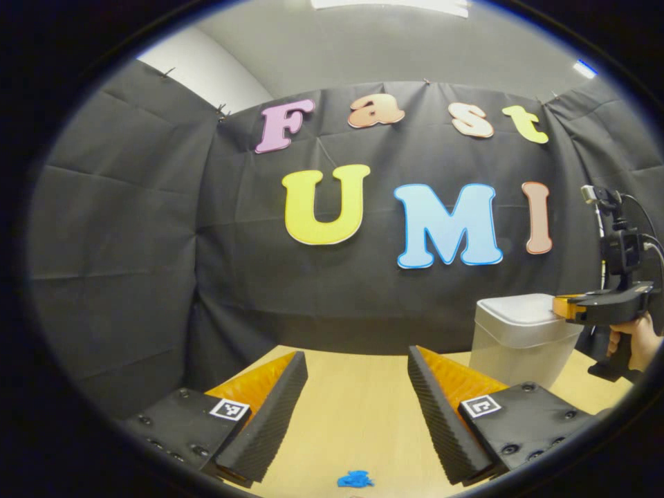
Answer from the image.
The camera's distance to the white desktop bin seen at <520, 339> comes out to 9.8 inches.
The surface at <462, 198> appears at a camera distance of 28.2 inches.
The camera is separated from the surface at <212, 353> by 35.2 inches.
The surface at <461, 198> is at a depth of 28.2 inches.
